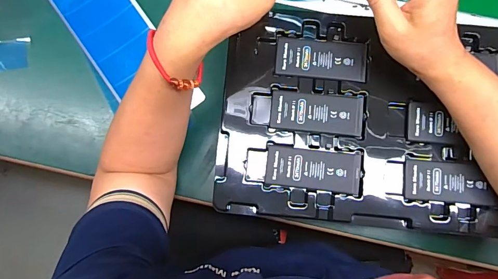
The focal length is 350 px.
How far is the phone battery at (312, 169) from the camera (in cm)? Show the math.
Endpoints: (266, 164), (360, 175)
Real size: about 10.2 cm
Size in pixels = sqrt((360 - 266)^2 + (175 - 164)^2) = 95 px
Depth = focal length * real size / size in pixels = 350 * 10.2 / 95 = 37.6 cm
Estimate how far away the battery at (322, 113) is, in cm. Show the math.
Endpoints: (271, 109), (362, 117)
Real size: about 10.1 cm
Size in pixels = sqrt((362 - 271)^2 + (117 - 109)^2) = 91 px
Depth = focal length * real size / size in pixels = 350 * 10.1 / 91 = 38.8 cm
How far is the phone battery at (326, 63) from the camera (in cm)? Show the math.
Endpoints: (275, 56), (366, 63)
Real size: about 10.3 cm
Size in pixels = sqrt((366 - 275)^2 + (63 - 56)^2) = 91 px
Depth = focal length * real size / size in pixels = 350 * 10.3 / 91 = 39.6 cm
